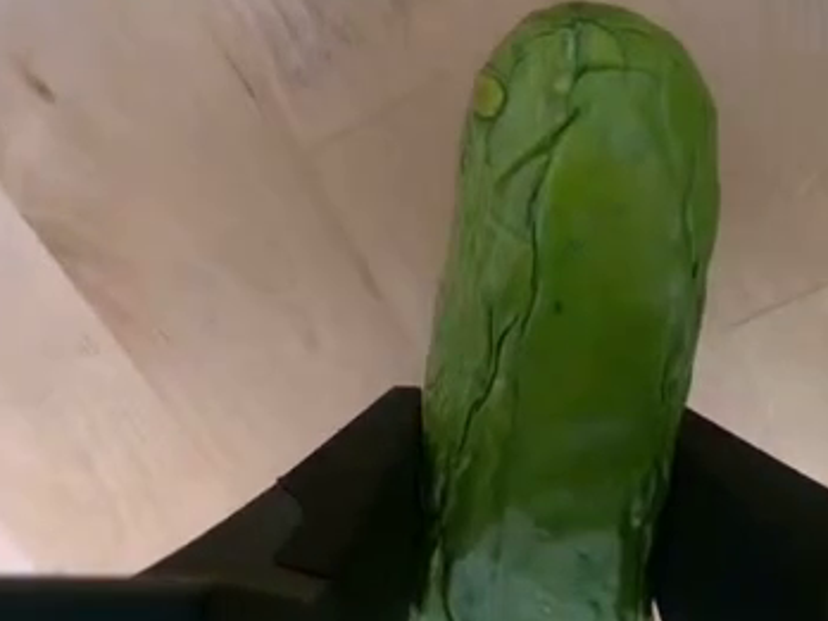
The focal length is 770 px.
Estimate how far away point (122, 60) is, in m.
0.113
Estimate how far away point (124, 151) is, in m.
0.119
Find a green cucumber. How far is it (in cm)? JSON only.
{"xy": [574, 289], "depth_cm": 8.0}
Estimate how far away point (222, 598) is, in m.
0.037
